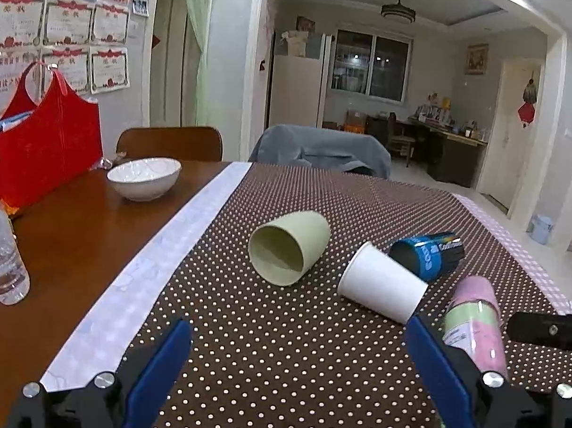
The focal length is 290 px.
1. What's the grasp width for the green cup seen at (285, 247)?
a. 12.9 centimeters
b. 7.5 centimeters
b
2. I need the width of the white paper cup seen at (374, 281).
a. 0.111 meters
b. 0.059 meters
b
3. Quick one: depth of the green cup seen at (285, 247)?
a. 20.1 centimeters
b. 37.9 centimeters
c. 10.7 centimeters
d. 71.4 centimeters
b
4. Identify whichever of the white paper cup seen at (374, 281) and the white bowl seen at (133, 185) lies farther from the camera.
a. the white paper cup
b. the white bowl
b
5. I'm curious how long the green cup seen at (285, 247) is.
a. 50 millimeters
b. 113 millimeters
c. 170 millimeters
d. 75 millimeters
b
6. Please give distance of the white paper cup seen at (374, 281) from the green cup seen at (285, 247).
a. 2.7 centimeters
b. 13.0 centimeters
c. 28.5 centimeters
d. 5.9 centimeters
b
